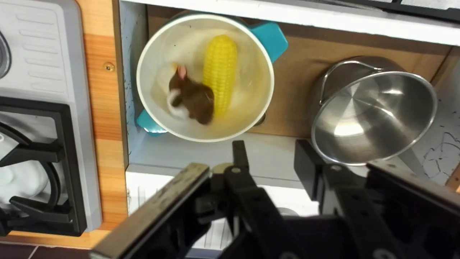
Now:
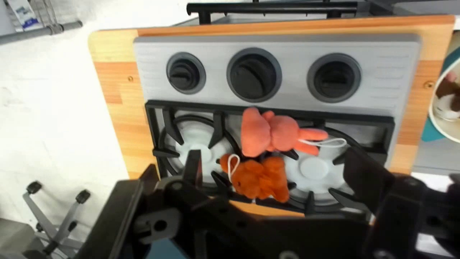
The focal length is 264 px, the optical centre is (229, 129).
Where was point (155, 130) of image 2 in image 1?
out of view
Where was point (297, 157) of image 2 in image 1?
out of view
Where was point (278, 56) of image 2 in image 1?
out of view
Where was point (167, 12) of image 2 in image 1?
out of view
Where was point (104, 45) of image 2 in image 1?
out of view
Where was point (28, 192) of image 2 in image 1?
out of view
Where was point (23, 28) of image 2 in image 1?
out of view
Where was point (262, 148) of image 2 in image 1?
out of view
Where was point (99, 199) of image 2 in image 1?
out of view
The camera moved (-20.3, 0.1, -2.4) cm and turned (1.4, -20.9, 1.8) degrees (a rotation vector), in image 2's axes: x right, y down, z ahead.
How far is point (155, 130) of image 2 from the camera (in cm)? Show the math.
In image 1: out of view, so can't triangulate
Depth by eye ~ 34.3 cm
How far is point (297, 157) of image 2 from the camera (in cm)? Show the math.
In image 1: out of view, so can't triangulate
Depth by eye ~ 29.1 cm
